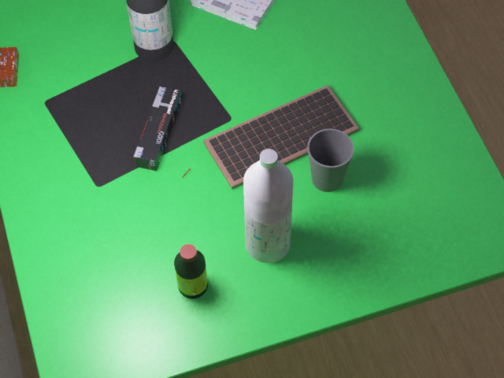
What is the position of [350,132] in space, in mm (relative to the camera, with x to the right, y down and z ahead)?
(206, -117, 2048)

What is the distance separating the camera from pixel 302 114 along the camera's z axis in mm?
2067

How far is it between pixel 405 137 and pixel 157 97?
52.9 cm

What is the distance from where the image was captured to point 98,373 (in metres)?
1.79

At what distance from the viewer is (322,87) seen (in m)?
2.11

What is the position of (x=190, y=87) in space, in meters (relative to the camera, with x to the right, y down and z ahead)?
(-0.132, -0.221, 2.127)

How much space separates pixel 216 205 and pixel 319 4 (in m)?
0.58

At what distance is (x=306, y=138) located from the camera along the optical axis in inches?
80.21

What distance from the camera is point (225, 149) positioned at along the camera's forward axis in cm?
202.4

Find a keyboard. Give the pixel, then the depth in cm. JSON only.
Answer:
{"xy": [278, 133], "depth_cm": 204.2}

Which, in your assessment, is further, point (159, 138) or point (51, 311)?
point (159, 138)

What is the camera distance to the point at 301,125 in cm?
205.1

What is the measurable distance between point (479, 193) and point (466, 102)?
4.026 ft

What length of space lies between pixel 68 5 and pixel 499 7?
1.70 metres

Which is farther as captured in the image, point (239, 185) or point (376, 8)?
point (376, 8)

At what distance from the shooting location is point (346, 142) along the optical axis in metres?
1.93

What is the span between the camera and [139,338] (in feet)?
5.99

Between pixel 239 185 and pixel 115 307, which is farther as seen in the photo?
pixel 239 185

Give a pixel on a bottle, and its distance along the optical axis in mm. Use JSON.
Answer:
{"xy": [190, 272], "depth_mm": 1779}
